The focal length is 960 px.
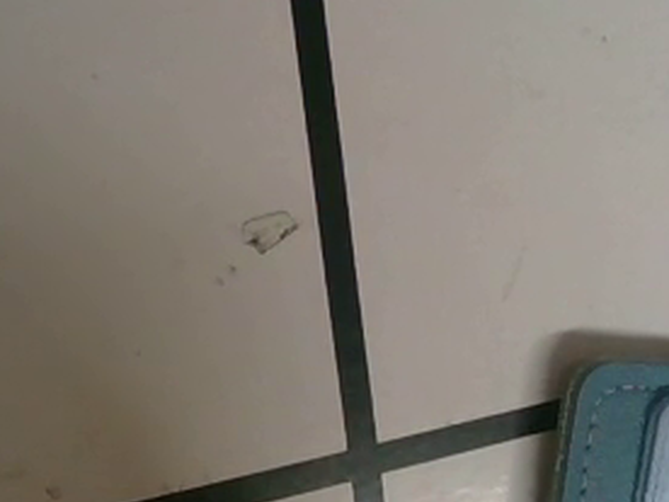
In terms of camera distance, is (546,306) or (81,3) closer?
(81,3)

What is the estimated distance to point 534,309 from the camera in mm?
124

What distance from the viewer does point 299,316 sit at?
0.113m

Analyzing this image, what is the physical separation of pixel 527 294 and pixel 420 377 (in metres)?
0.018

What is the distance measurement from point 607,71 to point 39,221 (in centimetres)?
7.3

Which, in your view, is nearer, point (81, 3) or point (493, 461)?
point (81, 3)

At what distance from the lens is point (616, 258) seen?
0.128m

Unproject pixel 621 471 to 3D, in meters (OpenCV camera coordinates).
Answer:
(0.038, 0.029, 0.123)

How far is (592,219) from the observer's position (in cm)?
12.6

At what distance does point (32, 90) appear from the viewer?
0.102 meters

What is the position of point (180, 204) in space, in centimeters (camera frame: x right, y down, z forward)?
(-1.7, -0.5, 10.8)

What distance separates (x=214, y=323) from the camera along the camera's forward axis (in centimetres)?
11.0

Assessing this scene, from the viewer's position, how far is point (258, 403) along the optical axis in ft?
0.368

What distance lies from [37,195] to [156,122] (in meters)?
0.015

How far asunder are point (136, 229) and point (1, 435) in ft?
0.087

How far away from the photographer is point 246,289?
11.1 centimetres

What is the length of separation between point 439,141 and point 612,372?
38 millimetres

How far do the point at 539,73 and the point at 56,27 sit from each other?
0.058 m

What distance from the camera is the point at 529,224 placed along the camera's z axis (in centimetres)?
12.3

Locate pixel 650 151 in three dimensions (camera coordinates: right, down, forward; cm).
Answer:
(4.2, -1.3, 12.9)
